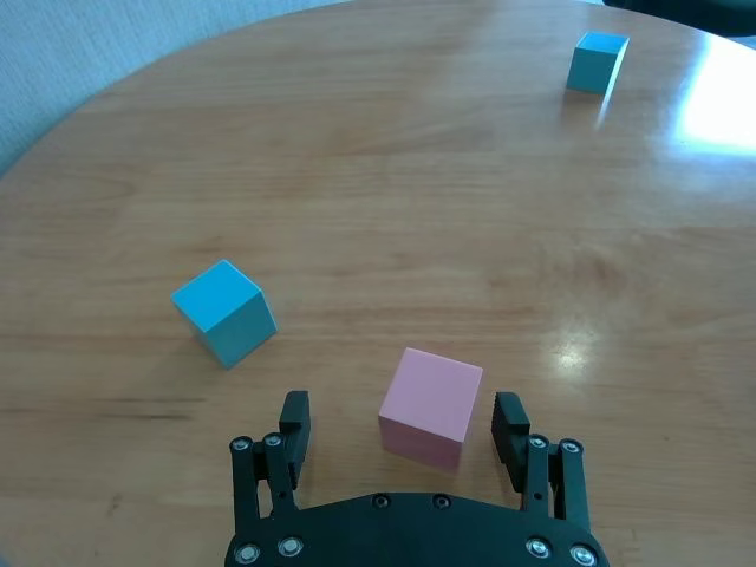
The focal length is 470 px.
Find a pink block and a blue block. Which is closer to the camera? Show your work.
Pink block: at (427, 410), depth ≈ 15.8 cm
Blue block: at (227, 310), depth ≈ 19.6 cm
Depths: 15.8 < 19.6
Closer: pink block
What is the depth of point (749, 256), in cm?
23.1
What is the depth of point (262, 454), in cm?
14.5
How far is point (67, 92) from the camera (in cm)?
39.6
